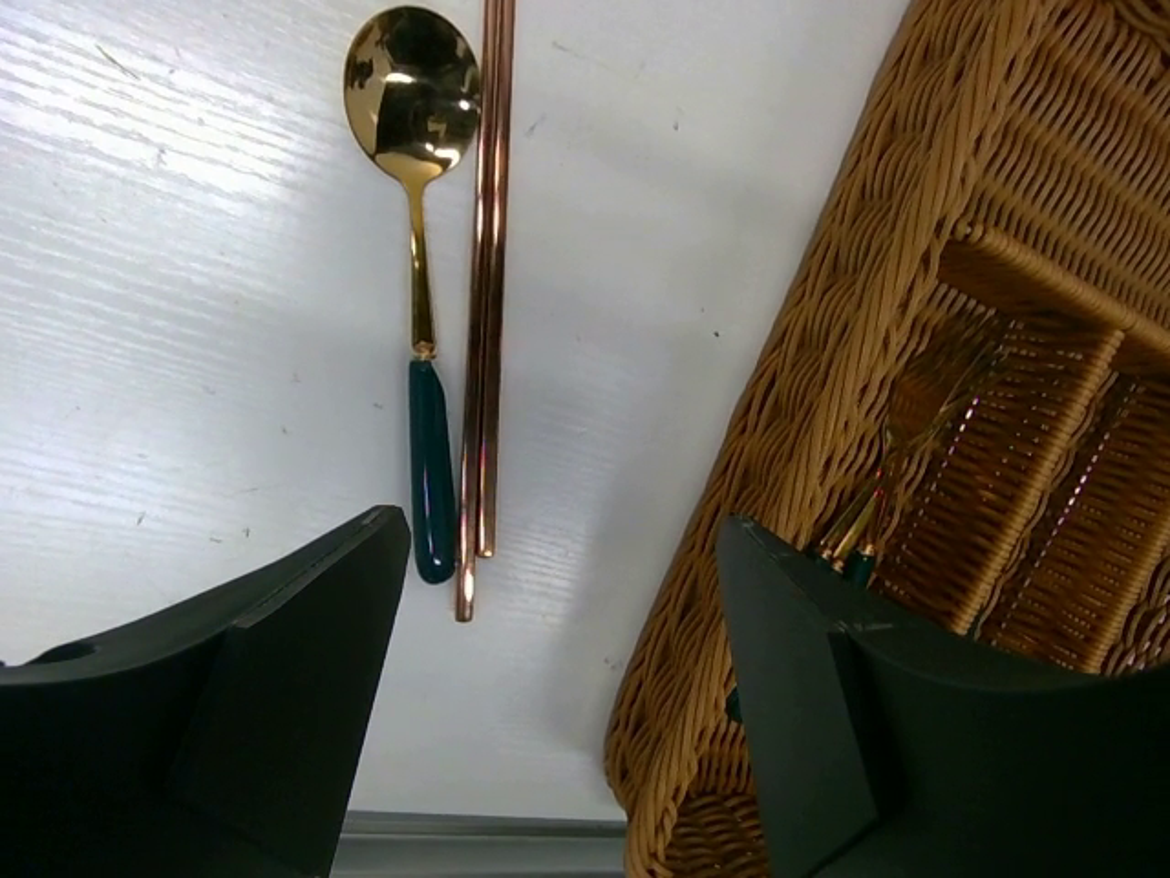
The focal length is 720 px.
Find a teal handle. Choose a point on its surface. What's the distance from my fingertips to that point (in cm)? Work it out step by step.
Where the fingertips would meet: at (555, 526), depth ≈ 14.9 cm
Teal handle: at (432, 485), depth ≈ 24.7 cm
Ahead = object depth − fingertip depth = 24.7 − 14.9 = 9.8 cm
Right of the fingertips ≈ -4.6 cm
Down from the fingertips ≈ -0.3 cm
Total distance = √(ahead² + right² + down²) = √(9.8² + (-4.6)² + (-0.3)²) = 10.8 cm
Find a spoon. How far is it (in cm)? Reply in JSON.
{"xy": [412, 74], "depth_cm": 19.0}
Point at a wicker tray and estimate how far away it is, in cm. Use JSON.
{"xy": [1000, 192], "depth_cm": 28.4}
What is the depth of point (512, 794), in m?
0.312
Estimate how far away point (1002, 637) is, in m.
0.348
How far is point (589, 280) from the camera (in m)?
0.250
